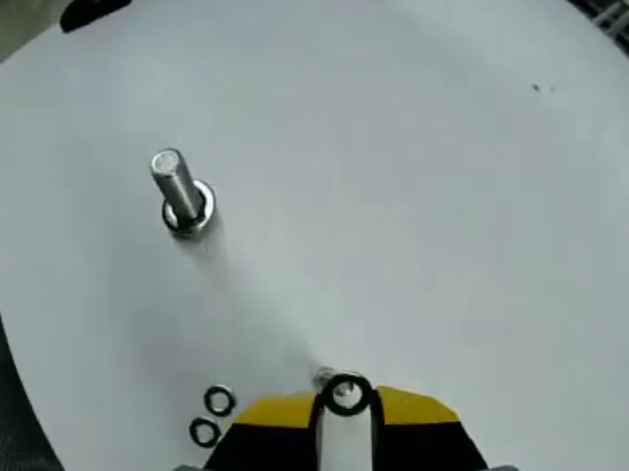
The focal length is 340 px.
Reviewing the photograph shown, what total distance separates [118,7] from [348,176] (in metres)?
0.406

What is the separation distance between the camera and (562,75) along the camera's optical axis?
1.168 ft

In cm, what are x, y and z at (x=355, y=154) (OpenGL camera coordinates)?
(3.1, 6.2, -25.1)

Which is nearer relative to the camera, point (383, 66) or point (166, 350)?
point (166, 350)

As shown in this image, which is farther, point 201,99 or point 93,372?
point 201,99

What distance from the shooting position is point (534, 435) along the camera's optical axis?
0.584 ft

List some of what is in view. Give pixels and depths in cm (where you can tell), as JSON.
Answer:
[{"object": "table", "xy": [468, 147], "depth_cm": 26.7}, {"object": "stud", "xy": [181, 190], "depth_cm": 17.4}, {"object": "small steel washer", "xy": [347, 395]}]

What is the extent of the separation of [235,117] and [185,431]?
0.755ft

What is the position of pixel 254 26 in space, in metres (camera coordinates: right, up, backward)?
(-0.067, 0.224, -0.309)

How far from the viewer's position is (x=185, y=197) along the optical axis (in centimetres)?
18.2

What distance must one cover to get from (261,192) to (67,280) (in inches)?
6.19

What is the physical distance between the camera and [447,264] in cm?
22.3

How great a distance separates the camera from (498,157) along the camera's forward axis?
268 millimetres

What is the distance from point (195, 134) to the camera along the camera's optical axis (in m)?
0.247

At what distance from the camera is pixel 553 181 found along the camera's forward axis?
26.7 cm

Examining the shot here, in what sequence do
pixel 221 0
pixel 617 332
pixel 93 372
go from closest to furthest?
pixel 93 372 → pixel 617 332 → pixel 221 0

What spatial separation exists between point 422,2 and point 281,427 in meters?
0.501

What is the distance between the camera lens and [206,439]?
0.548ft
